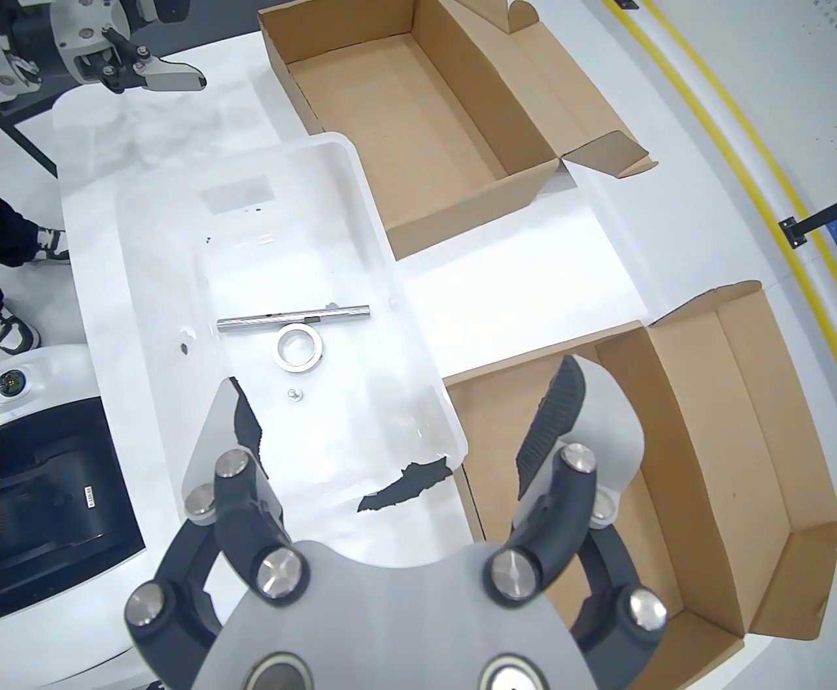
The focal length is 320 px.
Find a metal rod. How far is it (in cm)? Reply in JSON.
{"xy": [332, 312], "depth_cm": 32.9}
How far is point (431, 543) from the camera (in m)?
0.300
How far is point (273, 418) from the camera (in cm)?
30.8
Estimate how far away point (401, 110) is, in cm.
40.8
